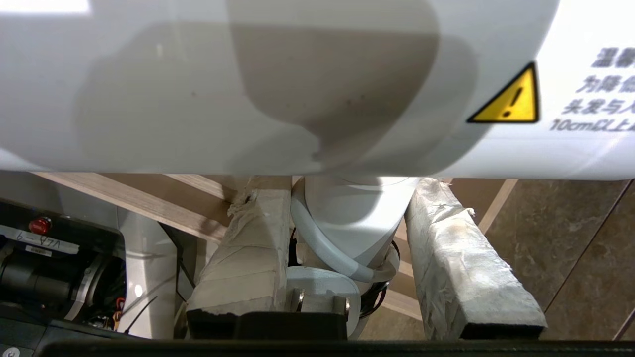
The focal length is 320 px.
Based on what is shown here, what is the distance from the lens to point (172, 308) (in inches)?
25.33

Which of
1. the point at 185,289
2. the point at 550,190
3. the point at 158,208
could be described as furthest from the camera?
the point at 185,289

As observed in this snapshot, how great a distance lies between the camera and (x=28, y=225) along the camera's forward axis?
552 mm

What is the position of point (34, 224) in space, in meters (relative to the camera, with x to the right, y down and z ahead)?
(-0.494, 0.078, 0.553)

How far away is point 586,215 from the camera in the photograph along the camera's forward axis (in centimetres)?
40.6

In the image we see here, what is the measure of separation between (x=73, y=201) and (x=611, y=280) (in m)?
0.781

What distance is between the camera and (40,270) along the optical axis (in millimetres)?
573

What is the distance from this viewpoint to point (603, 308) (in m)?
0.345

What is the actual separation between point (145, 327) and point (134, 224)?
216 mm

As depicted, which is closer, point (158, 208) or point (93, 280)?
point (158, 208)

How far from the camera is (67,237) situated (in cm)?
57.1

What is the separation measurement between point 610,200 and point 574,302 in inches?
5.19

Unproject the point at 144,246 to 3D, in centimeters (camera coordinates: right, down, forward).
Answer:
(-32.0, 12.3, 58.5)

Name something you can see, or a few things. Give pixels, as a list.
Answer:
- hair dryer [248,89]

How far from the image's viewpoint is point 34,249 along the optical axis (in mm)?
566

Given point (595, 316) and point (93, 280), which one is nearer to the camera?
point (595, 316)

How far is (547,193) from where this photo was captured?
478mm

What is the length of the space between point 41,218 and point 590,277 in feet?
2.693
